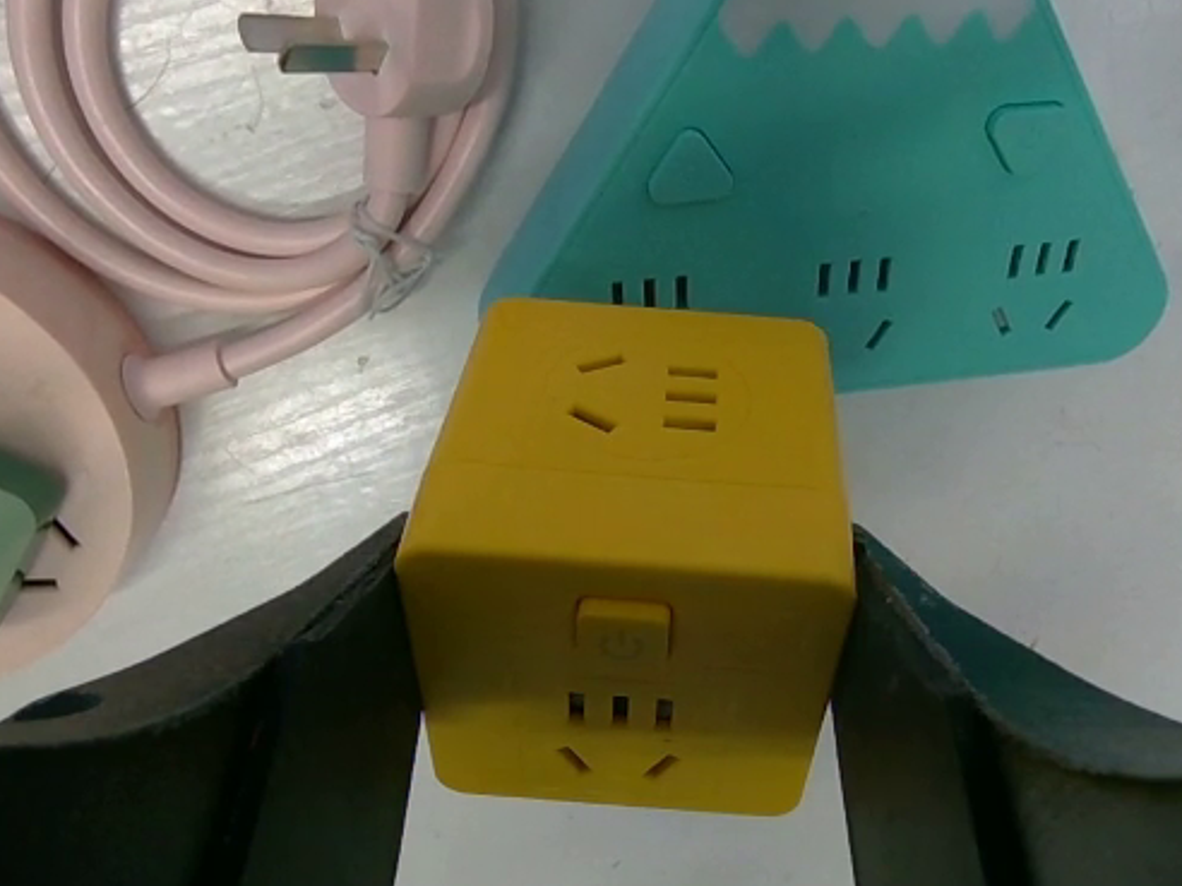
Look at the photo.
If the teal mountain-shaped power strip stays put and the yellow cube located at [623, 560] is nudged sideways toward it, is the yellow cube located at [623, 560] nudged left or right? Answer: right
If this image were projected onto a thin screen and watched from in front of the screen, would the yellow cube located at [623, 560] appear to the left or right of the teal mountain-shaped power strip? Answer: left
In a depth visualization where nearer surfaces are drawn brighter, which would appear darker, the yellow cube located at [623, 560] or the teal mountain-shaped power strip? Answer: the teal mountain-shaped power strip
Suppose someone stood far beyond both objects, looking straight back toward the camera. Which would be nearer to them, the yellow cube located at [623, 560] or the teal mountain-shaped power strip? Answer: the teal mountain-shaped power strip
